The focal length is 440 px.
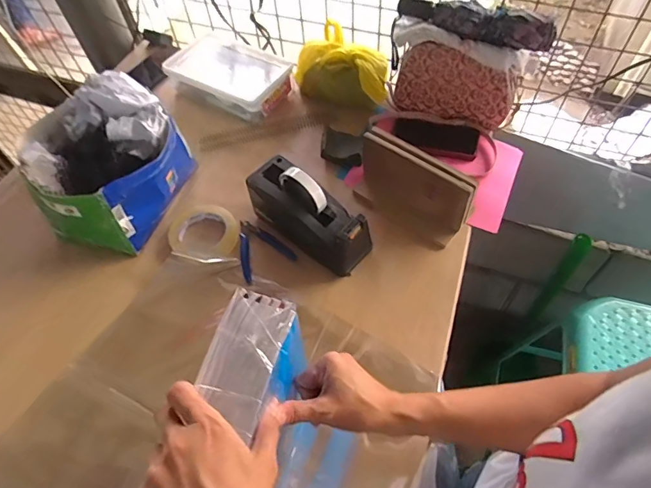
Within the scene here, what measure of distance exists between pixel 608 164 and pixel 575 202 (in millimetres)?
135

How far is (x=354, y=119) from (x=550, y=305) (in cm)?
96.0

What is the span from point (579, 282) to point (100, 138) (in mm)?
1287

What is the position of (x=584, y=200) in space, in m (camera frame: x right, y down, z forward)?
(0.632, -0.107, 1.044)

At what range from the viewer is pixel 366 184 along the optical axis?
30.85 inches

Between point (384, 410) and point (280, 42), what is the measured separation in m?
0.90

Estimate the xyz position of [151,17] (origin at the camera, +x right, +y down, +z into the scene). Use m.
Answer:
(-0.427, -0.560, 1.127)

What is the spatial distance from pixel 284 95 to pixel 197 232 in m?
0.39

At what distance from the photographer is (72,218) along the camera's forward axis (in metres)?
0.69

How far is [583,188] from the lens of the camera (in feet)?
3.35

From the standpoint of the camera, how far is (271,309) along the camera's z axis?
39.4 centimetres

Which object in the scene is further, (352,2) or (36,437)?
(352,2)

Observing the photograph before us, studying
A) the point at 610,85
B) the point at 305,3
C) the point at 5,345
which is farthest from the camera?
the point at 305,3

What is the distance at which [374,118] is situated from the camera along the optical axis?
2.902 ft

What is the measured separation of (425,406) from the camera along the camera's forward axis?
40.5 centimetres

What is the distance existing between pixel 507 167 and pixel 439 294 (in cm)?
33.9

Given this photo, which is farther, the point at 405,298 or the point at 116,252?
the point at 116,252

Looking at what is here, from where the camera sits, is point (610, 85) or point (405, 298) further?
point (610, 85)

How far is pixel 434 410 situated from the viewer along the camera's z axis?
402 millimetres

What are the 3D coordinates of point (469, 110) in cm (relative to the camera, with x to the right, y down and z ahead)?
(28.9, -26.7, 87.0)

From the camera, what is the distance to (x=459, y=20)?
782 mm

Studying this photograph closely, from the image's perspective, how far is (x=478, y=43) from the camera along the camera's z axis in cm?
77.6

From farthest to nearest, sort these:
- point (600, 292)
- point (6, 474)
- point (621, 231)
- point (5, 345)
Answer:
point (600, 292) > point (621, 231) > point (5, 345) > point (6, 474)
